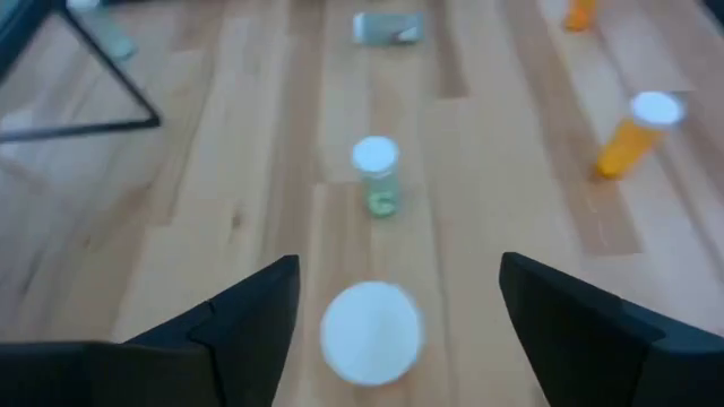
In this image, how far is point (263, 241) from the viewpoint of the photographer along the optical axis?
268 mm

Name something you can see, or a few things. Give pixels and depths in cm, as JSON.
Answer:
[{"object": "upright bottle", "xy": [371, 331], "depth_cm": 16.5}]

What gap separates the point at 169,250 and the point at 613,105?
37.0 cm

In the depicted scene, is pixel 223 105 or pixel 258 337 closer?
pixel 258 337

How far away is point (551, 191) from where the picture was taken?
0.867 feet

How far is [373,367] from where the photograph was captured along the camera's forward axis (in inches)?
6.25

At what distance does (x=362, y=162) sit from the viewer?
0.716 feet

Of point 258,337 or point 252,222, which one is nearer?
point 258,337

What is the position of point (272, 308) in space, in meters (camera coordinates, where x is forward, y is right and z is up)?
(0.083, -0.021, -0.023)

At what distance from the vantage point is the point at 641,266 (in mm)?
231

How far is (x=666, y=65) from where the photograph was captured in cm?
31.6

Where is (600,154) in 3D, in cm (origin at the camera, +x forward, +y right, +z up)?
(27.6, 17.8, 4.0)

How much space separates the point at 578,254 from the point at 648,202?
0.07 metres

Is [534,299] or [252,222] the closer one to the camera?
[534,299]

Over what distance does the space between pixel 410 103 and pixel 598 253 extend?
0.612ft

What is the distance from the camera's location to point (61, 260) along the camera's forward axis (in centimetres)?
27.6

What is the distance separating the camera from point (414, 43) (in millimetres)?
362
